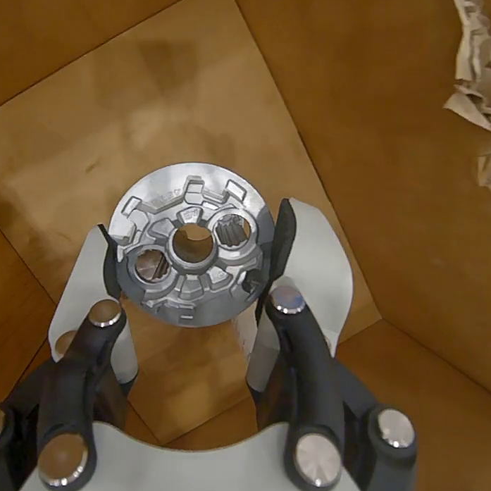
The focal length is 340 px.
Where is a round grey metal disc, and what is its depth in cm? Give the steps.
Position in the image: (193, 251)
Edge pixels: (190, 163), (190, 326)
Size in pixels = 326 − 163 = 163 px
Real size ≈ 5.4 cm
Depth = focal length × real size ÷ size in pixels = 340 × 5.4 ÷ 163 = 11.3 cm
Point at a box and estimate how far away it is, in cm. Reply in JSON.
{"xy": [364, 53], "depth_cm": 14.1}
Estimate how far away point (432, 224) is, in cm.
15.8
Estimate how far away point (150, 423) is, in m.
0.277
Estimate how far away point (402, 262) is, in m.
0.205
